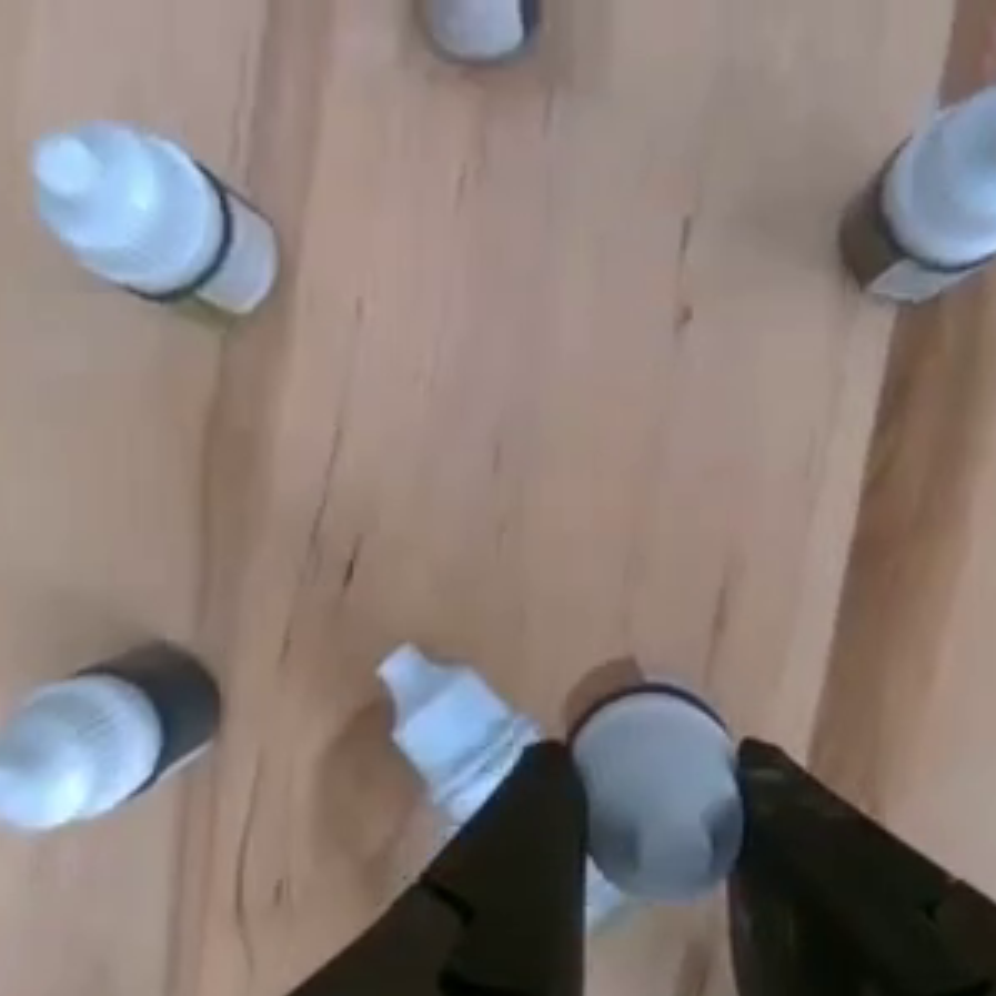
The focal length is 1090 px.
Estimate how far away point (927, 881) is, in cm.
7.5
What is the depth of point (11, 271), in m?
0.162
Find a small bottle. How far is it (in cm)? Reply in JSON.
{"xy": [158, 228], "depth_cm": 12.5}
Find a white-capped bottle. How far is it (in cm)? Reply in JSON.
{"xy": [461, 734], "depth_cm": 15.0}
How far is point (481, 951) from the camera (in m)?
0.065
